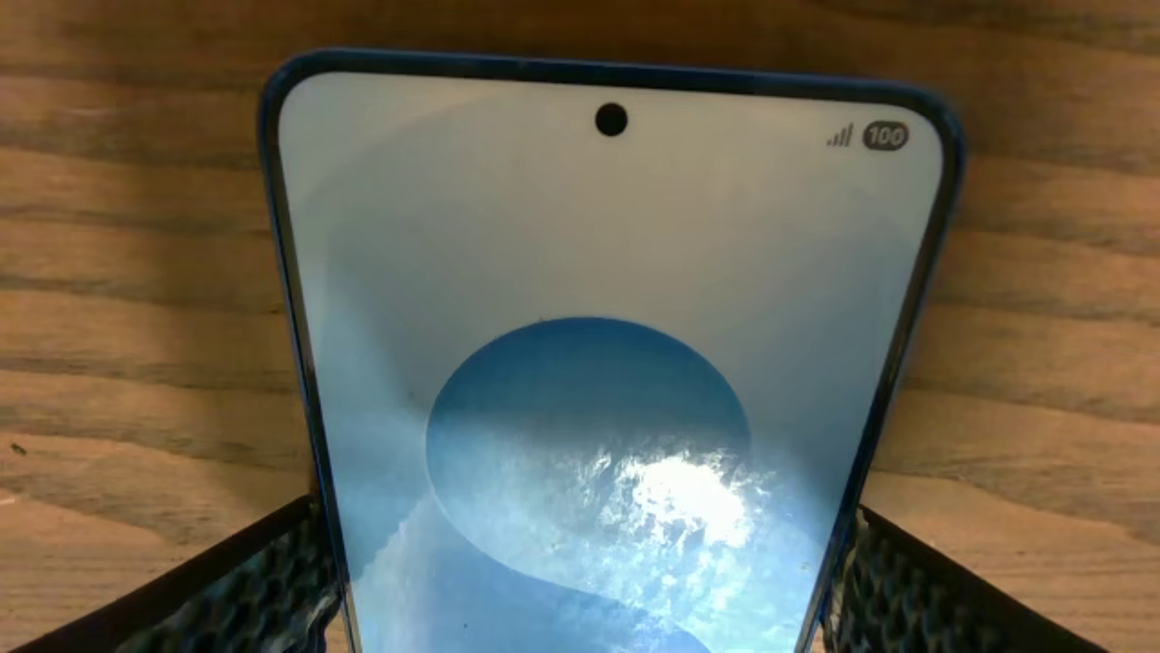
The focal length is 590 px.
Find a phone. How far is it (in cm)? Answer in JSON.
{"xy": [606, 251], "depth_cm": 6.6}
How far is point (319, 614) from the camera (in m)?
0.095
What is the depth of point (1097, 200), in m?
0.072
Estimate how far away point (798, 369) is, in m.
0.072
